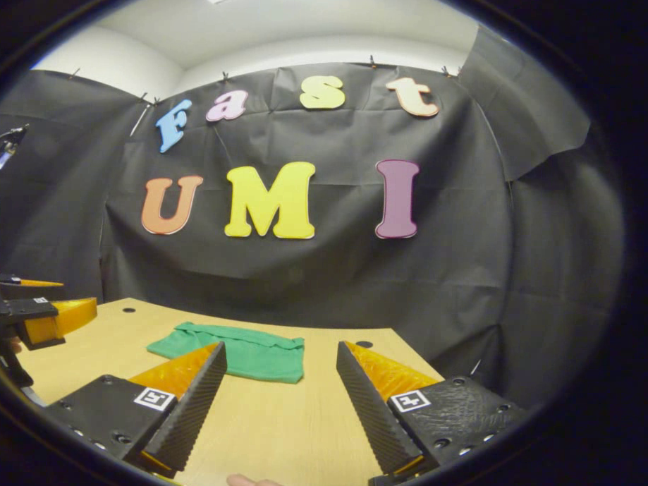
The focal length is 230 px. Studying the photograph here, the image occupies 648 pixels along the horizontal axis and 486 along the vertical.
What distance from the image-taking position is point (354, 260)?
76.3cm

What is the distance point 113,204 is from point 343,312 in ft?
3.96

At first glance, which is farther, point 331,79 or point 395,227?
point 331,79

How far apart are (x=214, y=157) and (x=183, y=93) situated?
772 millimetres

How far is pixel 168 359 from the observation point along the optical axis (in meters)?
0.39

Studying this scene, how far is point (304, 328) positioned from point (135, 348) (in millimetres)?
552

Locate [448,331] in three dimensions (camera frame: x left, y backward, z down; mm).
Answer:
(-457, -659, 342)

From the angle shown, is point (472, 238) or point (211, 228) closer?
point (472, 238)

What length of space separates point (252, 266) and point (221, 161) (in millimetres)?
526

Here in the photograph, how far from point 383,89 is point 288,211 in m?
0.82

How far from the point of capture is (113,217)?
738 millimetres

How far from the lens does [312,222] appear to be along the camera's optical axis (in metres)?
0.77

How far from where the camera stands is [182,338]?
0.50 metres

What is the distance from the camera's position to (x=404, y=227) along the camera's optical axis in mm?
741

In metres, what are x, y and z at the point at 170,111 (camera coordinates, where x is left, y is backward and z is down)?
(0.876, -0.905, -0.930)

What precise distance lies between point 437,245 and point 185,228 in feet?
3.15

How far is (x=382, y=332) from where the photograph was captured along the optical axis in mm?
713

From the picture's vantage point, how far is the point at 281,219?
78.1cm

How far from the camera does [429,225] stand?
738mm

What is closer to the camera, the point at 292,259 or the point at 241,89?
the point at 292,259

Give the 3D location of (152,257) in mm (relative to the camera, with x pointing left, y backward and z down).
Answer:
(730, -767, 68)
